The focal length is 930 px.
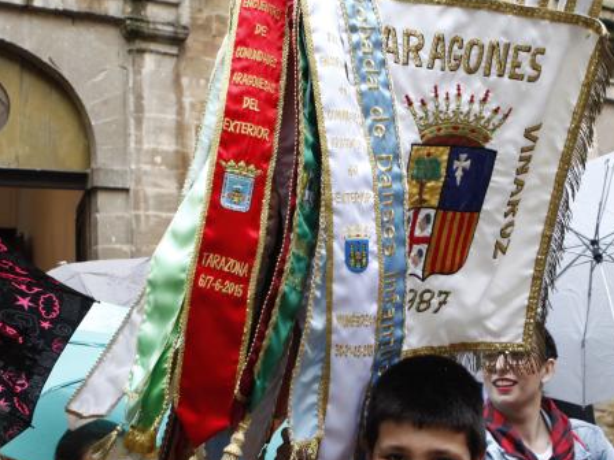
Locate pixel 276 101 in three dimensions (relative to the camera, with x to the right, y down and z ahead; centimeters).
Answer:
(-5, -22, 159)

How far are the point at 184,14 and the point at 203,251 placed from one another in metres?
8.69

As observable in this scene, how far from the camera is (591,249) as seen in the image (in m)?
3.51

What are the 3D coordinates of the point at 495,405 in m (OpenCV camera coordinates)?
(0.56, 0.52, 2.71)

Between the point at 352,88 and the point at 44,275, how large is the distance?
1075 mm

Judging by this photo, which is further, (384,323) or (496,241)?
(496,241)

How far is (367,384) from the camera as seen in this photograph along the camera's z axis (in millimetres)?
1553

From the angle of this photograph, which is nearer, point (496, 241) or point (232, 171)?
point (232, 171)

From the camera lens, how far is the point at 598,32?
80.9 inches

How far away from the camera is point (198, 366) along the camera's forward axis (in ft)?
4.82

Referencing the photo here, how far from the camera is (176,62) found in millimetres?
9778

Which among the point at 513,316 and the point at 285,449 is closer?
the point at 285,449

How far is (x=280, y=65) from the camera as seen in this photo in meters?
1.62

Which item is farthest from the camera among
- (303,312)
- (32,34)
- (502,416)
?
(32,34)

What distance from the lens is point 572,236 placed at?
3.50 meters

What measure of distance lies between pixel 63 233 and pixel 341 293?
33.1 ft

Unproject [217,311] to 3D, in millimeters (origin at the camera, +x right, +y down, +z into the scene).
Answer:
(-142, 130, 1473)

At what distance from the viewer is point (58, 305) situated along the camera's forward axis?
238 centimetres

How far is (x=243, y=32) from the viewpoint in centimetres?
162

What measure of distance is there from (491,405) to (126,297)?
11.1 feet

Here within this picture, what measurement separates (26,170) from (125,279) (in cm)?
370

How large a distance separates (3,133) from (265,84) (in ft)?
26.8

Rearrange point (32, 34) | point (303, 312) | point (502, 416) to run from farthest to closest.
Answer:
point (32, 34), point (502, 416), point (303, 312)
